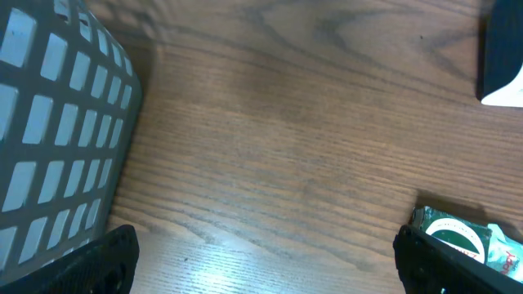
Sideways distance, fingertips to the foil packet? Answer in inches. Right 7.9 inches.
How far should I advance the hand so its fingertips are level with the foil packet? Answer in inches. 4.3 inches.
How big a vertical shift, in the end effector's frame, aims the gripper at the foil packet? Answer in inches. Down 4.5 inches.
